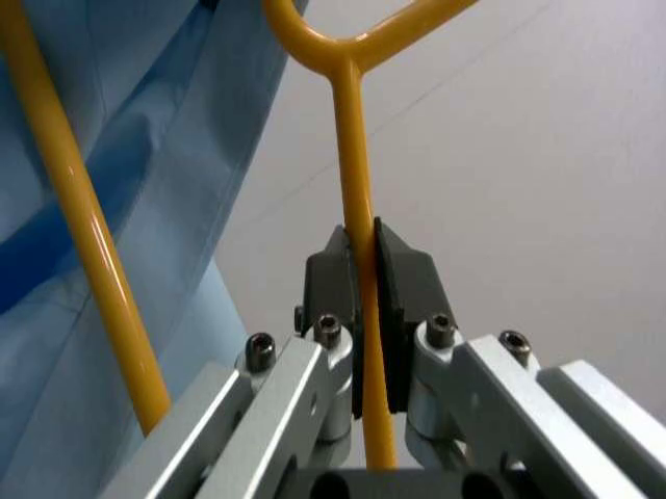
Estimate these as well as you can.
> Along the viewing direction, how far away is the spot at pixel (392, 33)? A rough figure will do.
It's 0.13 metres away.
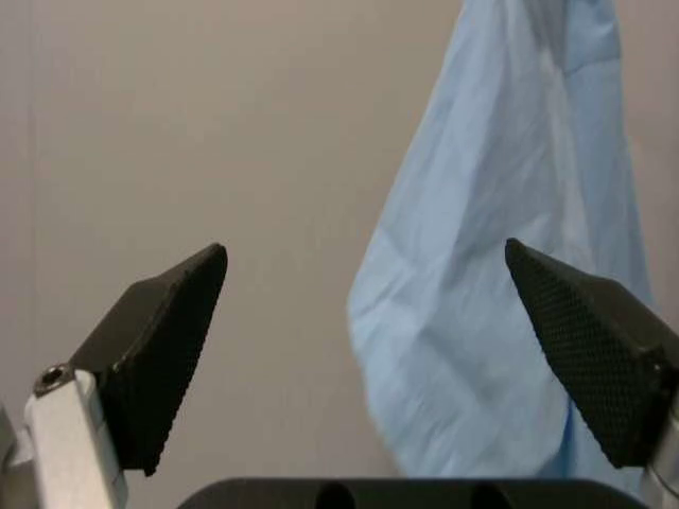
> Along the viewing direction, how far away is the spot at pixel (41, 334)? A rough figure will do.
It's 0.51 metres away.
